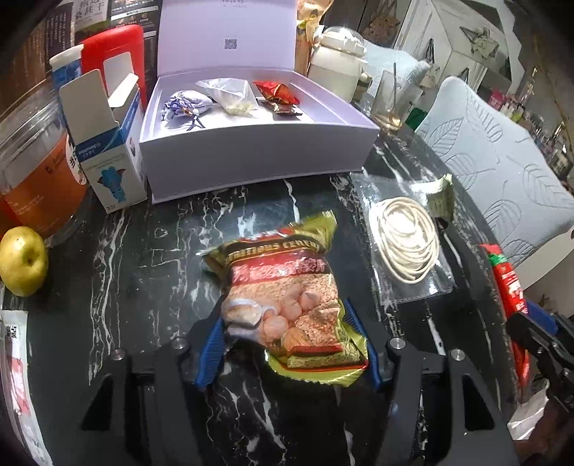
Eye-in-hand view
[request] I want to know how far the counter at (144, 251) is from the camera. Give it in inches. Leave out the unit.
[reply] 5.3
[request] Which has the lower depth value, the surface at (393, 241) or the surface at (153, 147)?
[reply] surface at (153, 147)
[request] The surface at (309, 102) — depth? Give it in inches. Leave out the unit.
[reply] 11.1
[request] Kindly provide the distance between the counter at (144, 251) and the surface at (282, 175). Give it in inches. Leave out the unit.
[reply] 5.3
